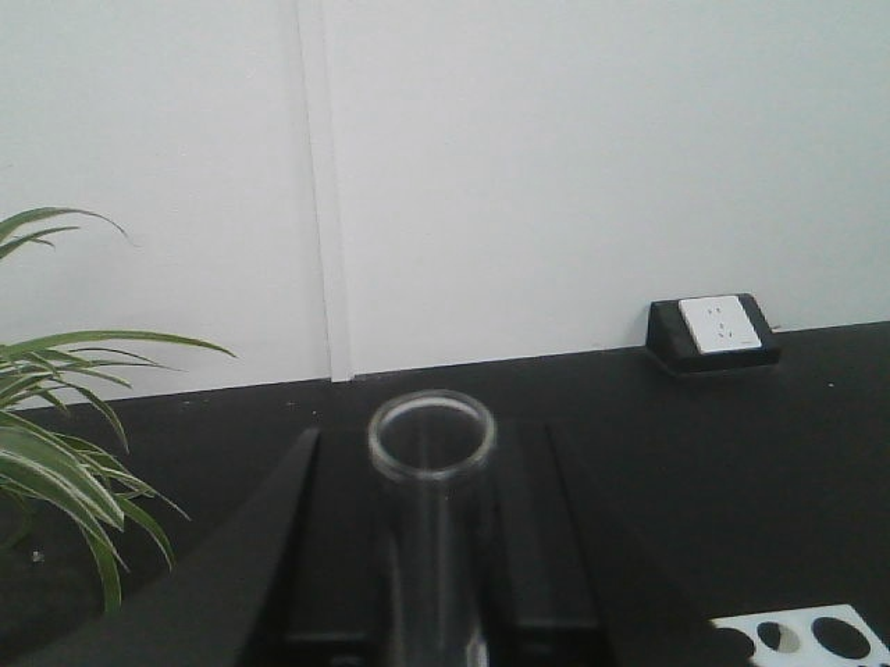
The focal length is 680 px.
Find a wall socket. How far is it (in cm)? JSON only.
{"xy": [718, 323], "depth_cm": 92.1}
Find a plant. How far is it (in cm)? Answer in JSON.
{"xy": [63, 471], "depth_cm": 41.3}
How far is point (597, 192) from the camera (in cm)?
87.6
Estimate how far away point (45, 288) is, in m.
0.794
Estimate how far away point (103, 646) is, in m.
0.063
